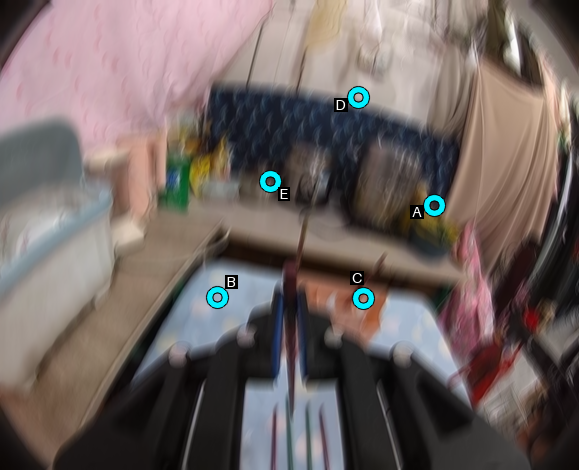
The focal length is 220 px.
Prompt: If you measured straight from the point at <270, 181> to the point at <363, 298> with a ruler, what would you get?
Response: about 626 millimetres

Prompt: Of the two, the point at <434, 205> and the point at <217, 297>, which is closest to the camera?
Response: the point at <217, 297>

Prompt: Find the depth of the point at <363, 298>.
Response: about 380 millimetres

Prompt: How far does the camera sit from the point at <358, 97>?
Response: about 1037 millimetres

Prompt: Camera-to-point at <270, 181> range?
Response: about 870 millimetres

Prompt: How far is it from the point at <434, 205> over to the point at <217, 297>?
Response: about 1154 millimetres

